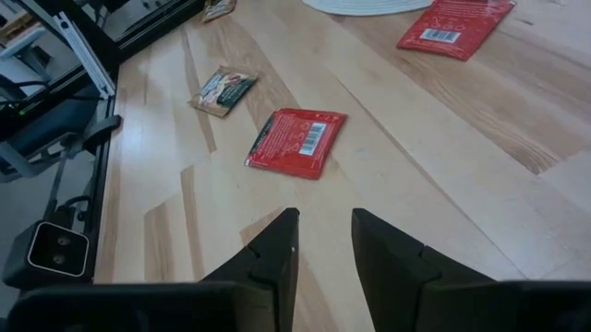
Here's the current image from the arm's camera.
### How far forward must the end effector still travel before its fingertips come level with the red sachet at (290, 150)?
0.137 m forward.

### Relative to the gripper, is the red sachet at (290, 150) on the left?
yes

